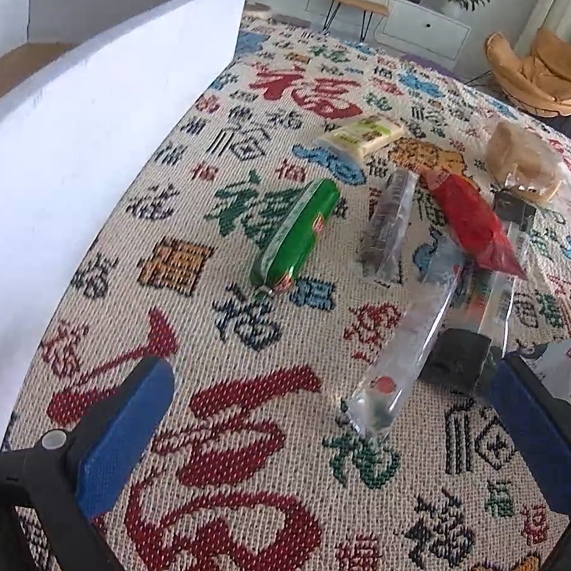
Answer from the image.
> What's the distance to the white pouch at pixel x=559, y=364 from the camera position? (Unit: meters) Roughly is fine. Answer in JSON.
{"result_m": 0.16}
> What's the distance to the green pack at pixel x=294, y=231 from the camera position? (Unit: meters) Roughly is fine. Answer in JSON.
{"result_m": 0.20}
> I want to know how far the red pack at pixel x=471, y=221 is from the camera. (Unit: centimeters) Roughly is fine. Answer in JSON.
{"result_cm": 24}
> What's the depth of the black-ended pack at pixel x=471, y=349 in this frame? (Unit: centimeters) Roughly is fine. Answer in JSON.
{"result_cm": 18}
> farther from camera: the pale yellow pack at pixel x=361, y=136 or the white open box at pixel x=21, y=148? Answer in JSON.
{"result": "pale yellow pack"}
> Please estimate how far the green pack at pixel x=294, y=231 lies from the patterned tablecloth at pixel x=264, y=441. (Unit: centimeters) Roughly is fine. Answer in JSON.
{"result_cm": 11}
